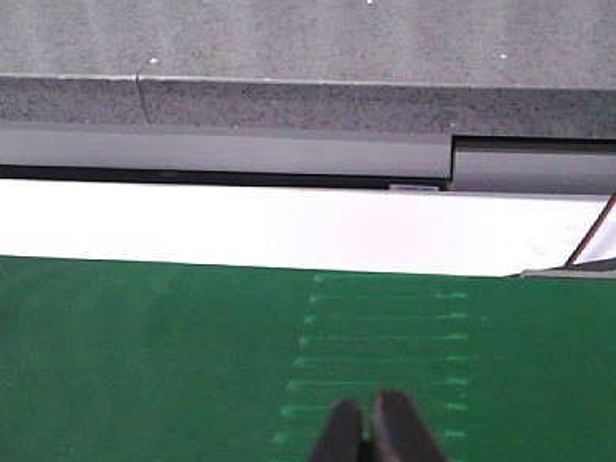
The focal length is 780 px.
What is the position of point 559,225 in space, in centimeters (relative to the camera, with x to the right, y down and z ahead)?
(18.2, -0.4, 55.3)

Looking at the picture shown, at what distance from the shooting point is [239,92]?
565 mm

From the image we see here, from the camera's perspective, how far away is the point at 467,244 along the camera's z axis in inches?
21.41

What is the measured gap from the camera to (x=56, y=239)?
0.588 metres

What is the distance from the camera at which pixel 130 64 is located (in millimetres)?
599

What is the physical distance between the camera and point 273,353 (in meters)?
0.376

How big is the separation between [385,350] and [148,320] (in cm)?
12.3

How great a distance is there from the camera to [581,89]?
520 millimetres

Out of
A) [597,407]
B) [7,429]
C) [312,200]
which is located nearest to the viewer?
[597,407]

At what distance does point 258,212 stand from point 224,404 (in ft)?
0.847

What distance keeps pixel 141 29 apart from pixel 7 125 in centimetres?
13.0

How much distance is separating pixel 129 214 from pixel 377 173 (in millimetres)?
194

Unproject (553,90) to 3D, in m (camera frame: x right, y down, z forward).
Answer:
(0.167, -0.095, 0.524)

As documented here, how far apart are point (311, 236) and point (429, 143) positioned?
117 mm

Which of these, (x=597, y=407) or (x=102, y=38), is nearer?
(x=597, y=407)

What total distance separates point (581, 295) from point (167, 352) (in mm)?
209

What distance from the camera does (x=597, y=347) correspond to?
359 mm

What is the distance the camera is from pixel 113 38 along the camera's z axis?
0.639 meters

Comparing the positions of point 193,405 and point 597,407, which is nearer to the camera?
point 597,407

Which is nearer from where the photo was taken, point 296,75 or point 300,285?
point 300,285

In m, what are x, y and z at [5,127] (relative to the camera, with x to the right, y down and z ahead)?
(-0.237, -0.081, 0.637)

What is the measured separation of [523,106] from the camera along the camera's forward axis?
21.05 inches

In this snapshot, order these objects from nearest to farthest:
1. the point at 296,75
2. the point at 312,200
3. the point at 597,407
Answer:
the point at 597,407 < the point at 296,75 < the point at 312,200
